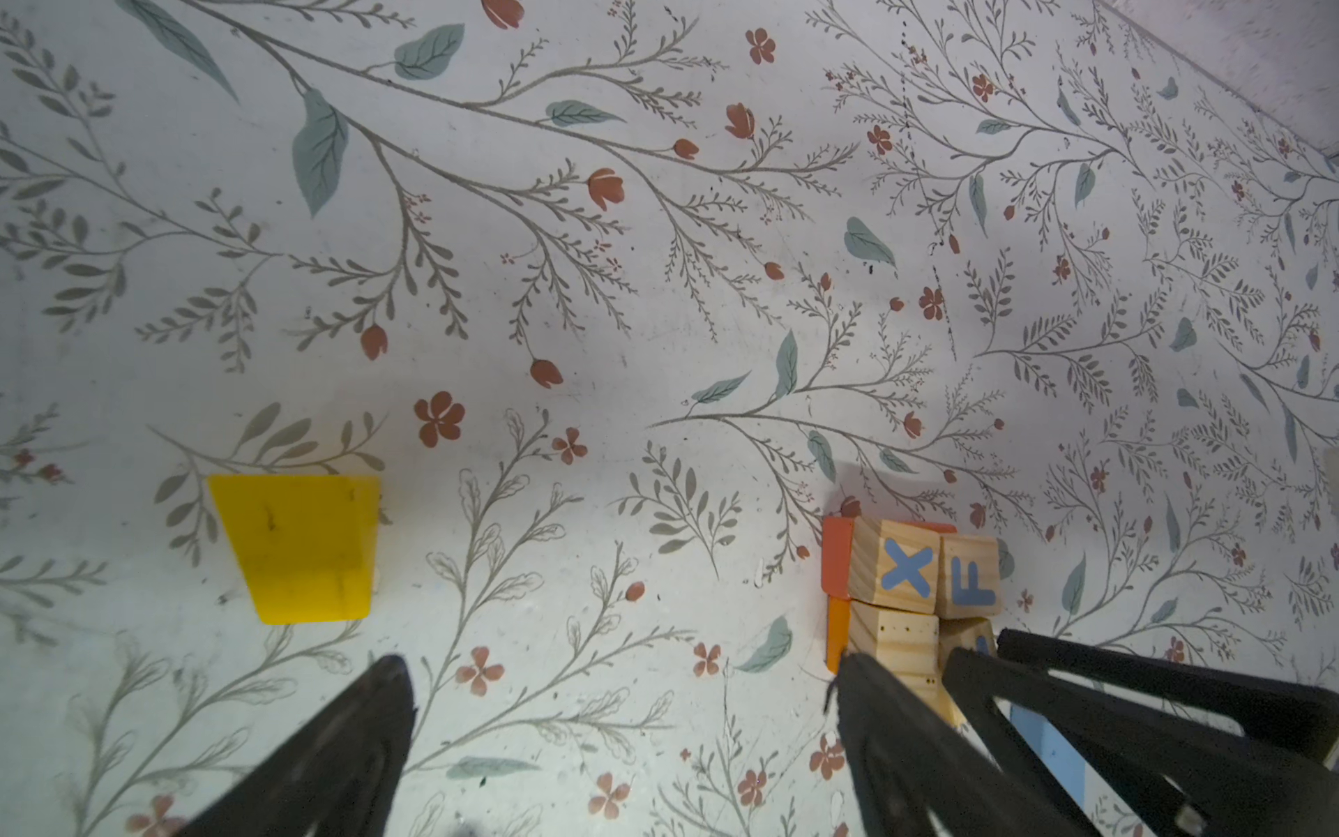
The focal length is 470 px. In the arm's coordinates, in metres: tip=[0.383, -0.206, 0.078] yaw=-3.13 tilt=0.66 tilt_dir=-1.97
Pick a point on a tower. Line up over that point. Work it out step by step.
Tower: pixel (912, 579)
Spot straight below the gripper: (561, 596)
Error right in the picture ≈ 0.128 m
Error up in the picture ≈ 0.003 m
Picture right, in the arm's axes = (cos(yaw), sin(yaw)) = (cos(-3.13), sin(-3.13)) = (-1.000, -0.012)
Picture up, in the arm's axes = (-sin(yaw), cos(yaw)) = (0.012, -1.000)
Move = error right × picture right + error up × picture up = 0.128 × (-1.000, -0.012) + 0.003 × (0.012, -1.000) = (-0.128, -0.005) m
Target = tip + move = (0.383, -0.206) + (-0.128, -0.005) = (0.255, -0.211) m
Distance to move = √((-0.128)² + (-0.005)²) = 0.128 m
Already lined up (within 0.02 m)? 0.128 ≥ 0.02, so no
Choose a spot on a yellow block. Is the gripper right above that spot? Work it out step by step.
Yellow block: pixel (297, 546)
Spot straight below the gripper: (561, 596)
Error right in the picture ≈ -0.074 m
Error up in the picture ≈ 0.022 m
Picture right, in the arm's axes = (cos(yaw), sin(yaw)) = (cos(-3.13), sin(-3.13)) = (-1.000, -0.012)
Picture up, in the arm's axes = (-sin(yaw), cos(yaw)) = (0.012, -1.000)
Move = error right × picture right + error up × picture up = -0.074 × (-1.000, -0.012) + 0.022 × (0.012, -1.000) = (0.074, -0.021) m
Target = tip + move = (0.383, -0.206) + (0.074, -0.021) = (0.457, -0.227) m
Distance to move = √(0.074² + (-0.021)²) = 0.077 m
Lined up (within 0.02 m)? 0.077 ≥ 0.02, so no
